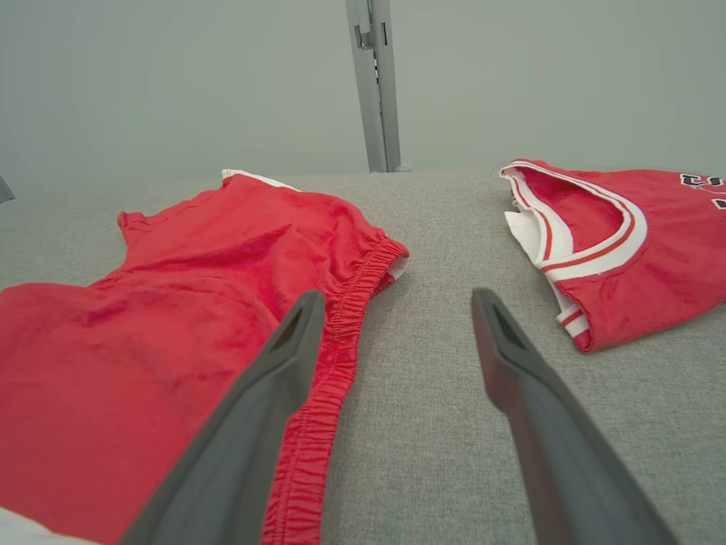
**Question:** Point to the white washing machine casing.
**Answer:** not visible

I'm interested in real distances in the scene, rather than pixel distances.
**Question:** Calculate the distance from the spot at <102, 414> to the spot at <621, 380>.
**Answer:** about 28.4 centimeters

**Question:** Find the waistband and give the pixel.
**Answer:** <346, 333>

